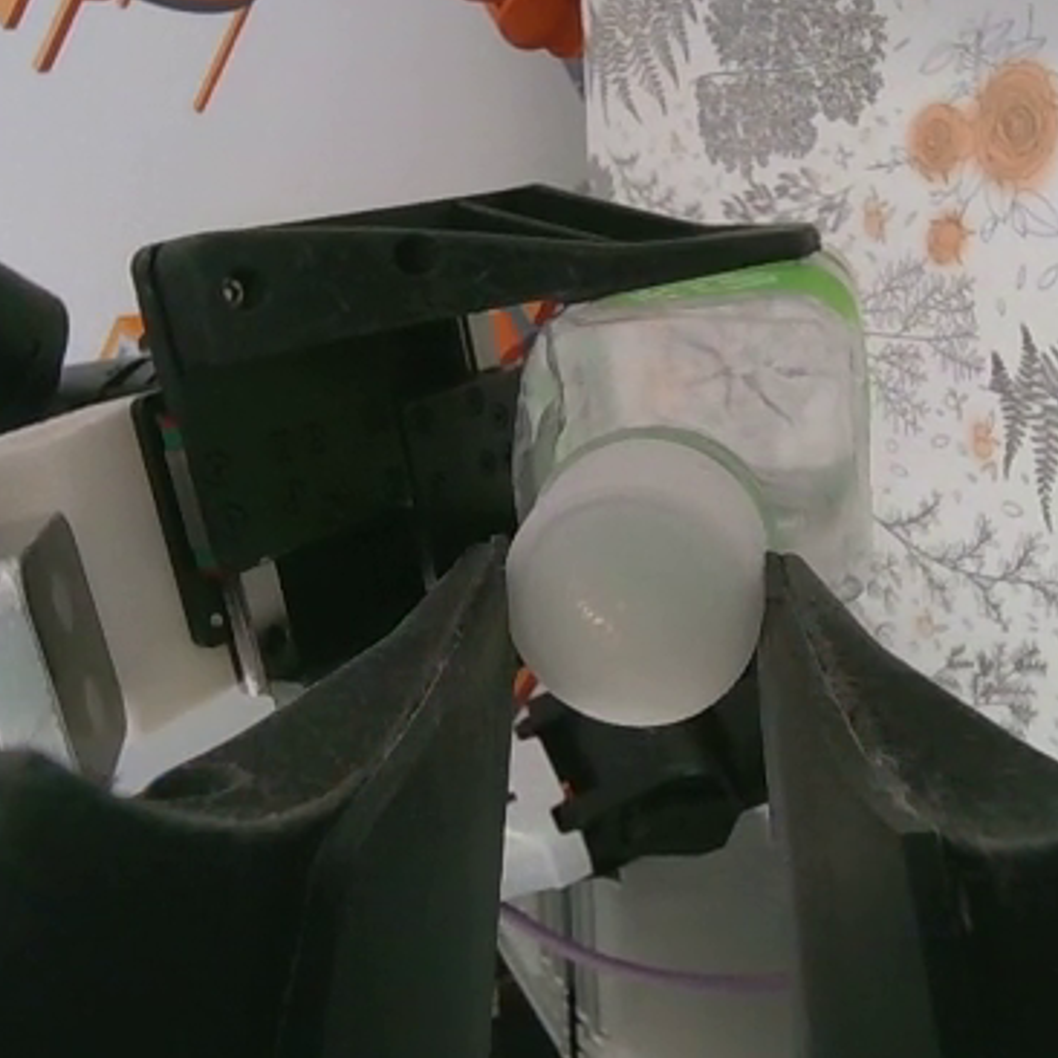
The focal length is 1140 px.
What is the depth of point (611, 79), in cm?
68.6
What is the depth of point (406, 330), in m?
0.244
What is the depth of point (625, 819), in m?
0.496
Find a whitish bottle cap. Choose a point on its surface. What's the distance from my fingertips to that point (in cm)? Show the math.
Where the fingertips would meet: pixel (642, 569), depth ≈ 14.9 cm
Whitish bottle cap: pixel (625, 579), depth ≈ 13.4 cm
Forward = object depth - fingertip depth = 13.4 - 14.9 = -1.5 cm
Right of the fingertips ≈ -0.2 cm
Down from the fingertips ≈ -0.1 cm
Straight-line distance = √(forward² + right² + down²) = √((-1.5)² + (-0.2)² + (-0.1)²) = 1.5 cm
